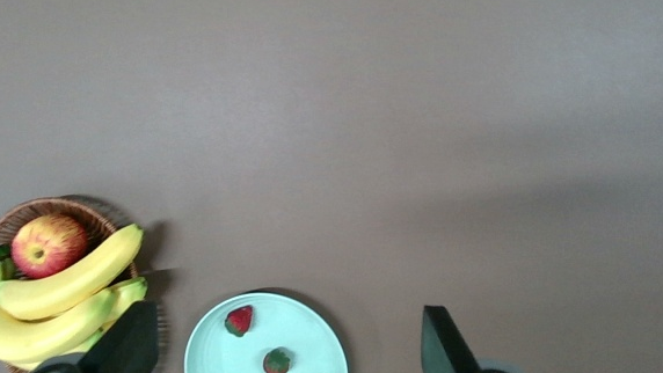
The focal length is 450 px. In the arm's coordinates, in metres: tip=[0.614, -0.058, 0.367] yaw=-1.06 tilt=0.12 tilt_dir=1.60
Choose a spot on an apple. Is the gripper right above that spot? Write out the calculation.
Apple: pixel (49, 243)
Going straight down, the gripper lands at: (344, 203)
Gap right in the image ≈ -0.329 m
Gap up in the image ≈ -0.036 m
Image right, in the arm's axes = (cos(yaw), sin(yaw)) = (cos(-1.06), sin(-1.06)) = (0.489, -0.872)
Image up, in the arm's axes = (-sin(yaw), cos(yaw)) = (0.872, 0.489)
Move = gap right * image right + gap up * image up = -0.329 * (0.489, -0.872) + (-0.036) * (0.872, 0.489) = (-0.192, 0.269) m
Target = tip + move = (0.614, -0.058) + (-0.192, 0.269) = (0.422, 0.211) m
Length of the move = sqrt((-0.192)^2 + 0.269^2) = 0.330 m
Lined up (within 0.02 m)? 0.330 >= 0.02, so no
